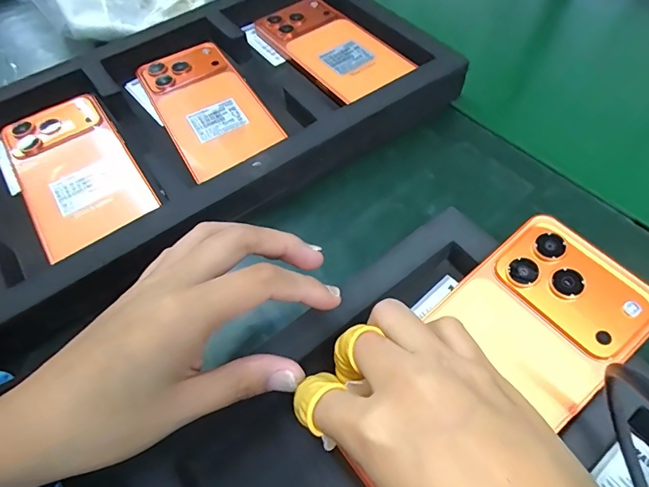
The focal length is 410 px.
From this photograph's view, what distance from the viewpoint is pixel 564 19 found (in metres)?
1.098

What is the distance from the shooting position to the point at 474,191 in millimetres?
287

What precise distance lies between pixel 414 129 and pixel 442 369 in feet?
0.767

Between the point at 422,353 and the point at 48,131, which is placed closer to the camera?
the point at 422,353

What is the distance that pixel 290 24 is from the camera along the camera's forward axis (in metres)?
0.378

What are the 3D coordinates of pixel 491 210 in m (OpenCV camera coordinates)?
(0.114, -0.023, 0.274)

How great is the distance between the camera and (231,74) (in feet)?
1.150

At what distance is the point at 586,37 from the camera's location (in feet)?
3.568

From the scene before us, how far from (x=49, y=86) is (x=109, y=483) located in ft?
1.031

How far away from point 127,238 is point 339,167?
155mm

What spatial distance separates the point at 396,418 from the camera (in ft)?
0.419

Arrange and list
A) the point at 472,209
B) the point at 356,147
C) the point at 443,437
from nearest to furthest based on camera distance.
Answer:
the point at 443,437 → the point at 472,209 → the point at 356,147

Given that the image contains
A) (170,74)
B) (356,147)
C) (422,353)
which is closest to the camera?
(422,353)

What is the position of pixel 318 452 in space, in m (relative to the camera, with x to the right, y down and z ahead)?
(-0.003, 0.103, 0.201)

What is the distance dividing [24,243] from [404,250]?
0.252 m

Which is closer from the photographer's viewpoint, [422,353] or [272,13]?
[422,353]

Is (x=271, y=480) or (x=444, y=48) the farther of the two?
(x=444, y=48)

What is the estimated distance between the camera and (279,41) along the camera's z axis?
370mm

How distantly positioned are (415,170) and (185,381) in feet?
0.723

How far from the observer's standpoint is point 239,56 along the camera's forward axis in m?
0.372

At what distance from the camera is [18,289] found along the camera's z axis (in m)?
0.236

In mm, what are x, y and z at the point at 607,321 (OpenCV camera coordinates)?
(135, 37, 190)

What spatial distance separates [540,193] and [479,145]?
0.200 ft
